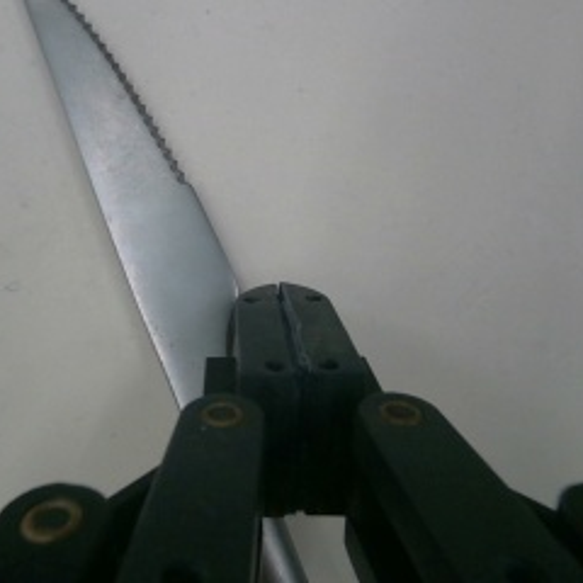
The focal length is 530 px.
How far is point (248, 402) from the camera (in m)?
0.07
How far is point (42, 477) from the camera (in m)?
0.11
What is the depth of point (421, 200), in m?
0.12
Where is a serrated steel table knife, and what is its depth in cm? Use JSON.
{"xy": [180, 275], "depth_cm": 9.7}
